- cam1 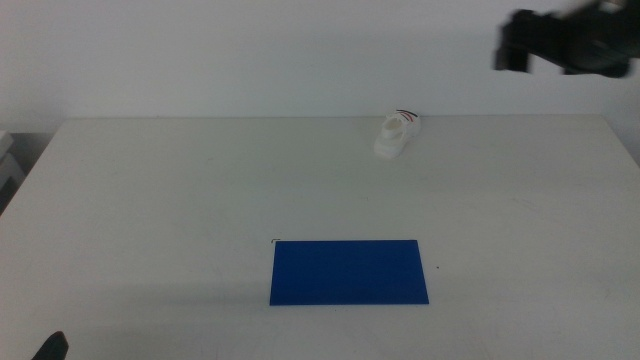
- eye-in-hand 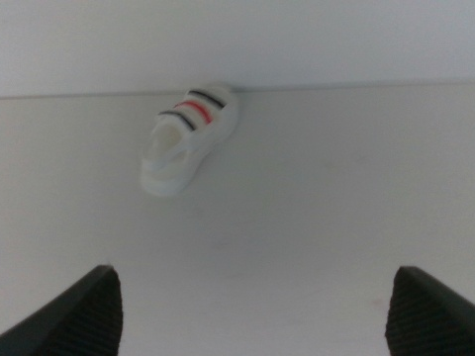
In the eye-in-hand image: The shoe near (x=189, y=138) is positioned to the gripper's left.
